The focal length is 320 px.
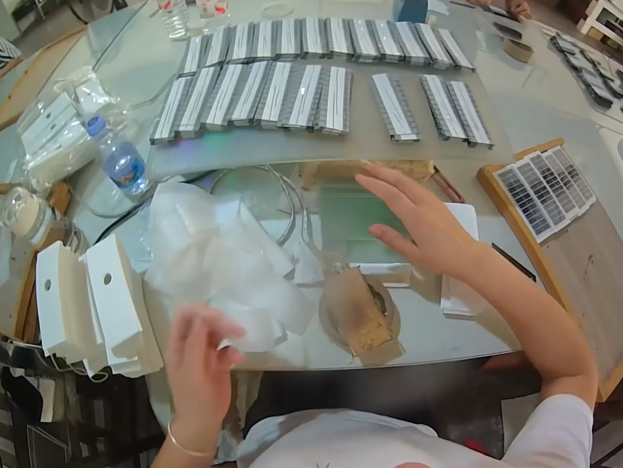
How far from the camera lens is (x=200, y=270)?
399 mm

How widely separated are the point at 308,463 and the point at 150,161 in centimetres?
44.9

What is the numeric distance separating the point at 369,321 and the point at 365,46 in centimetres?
43.5

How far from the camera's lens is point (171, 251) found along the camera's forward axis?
402mm

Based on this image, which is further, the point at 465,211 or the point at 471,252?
the point at 465,211

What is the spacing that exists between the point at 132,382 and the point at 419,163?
0.857 metres

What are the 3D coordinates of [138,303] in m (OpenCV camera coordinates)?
(-0.267, 0.099, 0.426)

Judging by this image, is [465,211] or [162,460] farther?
[465,211]

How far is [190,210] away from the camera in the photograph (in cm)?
40.9

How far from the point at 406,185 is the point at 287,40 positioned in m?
0.353

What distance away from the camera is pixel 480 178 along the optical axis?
500 millimetres

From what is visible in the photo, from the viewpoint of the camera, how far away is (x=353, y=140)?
15.69 inches

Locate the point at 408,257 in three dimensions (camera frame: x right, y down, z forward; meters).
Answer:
(0.111, 0.026, 0.352)

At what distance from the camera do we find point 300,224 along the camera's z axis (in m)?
0.464

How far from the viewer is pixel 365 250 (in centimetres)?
44.6

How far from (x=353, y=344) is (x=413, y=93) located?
14.26 inches

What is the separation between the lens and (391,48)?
46.0cm

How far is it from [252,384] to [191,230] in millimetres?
403

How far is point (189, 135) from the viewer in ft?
1.362

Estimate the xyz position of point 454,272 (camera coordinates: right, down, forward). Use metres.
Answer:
(0.159, 0.040, 0.325)

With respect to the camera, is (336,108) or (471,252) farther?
(336,108)
